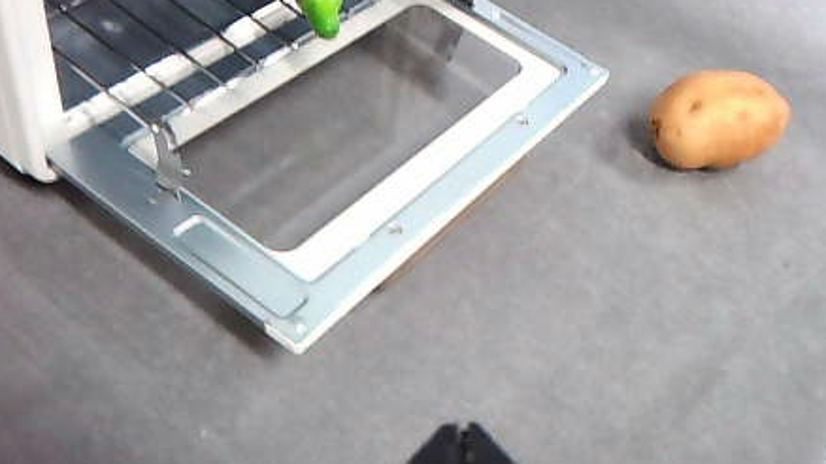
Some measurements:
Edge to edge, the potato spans 6 centimeters.
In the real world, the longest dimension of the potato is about 9 centimeters.
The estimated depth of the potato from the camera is 54 centimeters.
